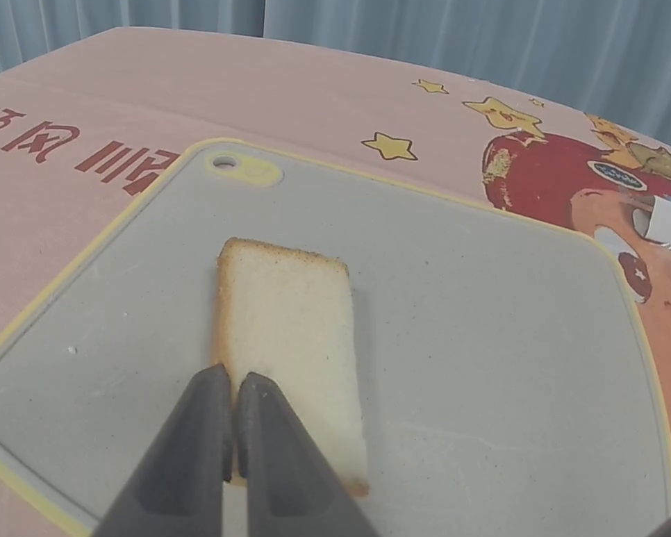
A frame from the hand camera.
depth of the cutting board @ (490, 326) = 14.9 cm
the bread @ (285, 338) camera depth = 10.3 cm
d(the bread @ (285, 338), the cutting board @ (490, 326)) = 8.9 cm
